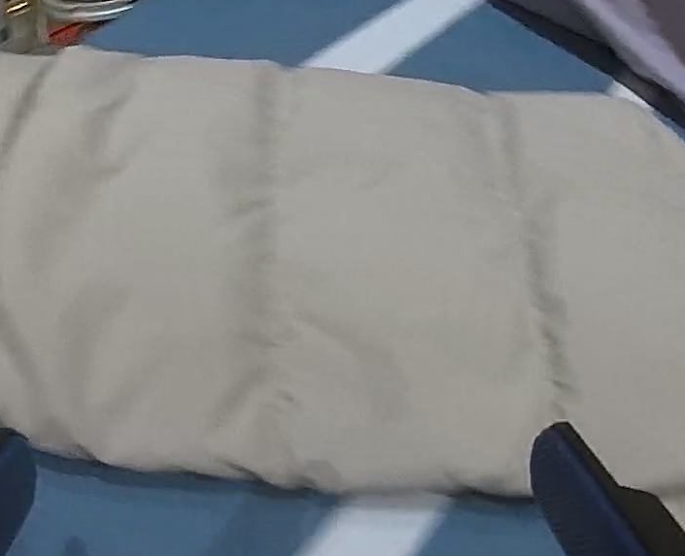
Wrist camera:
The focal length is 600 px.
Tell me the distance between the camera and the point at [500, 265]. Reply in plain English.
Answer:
21.3 centimetres or so.
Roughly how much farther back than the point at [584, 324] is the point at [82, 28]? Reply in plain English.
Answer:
The point at [82, 28] sits 42.3 centimetres further back.
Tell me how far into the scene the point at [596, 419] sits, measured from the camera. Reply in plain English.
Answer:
About 18.9 centimetres.
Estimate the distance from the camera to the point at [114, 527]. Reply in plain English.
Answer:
I'd estimate 15.7 centimetres.
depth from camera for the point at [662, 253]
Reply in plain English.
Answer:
It's about 22.3 centimetres away.
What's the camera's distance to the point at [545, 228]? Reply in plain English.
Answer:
It's roughly 22.4 centimetres from the lens.
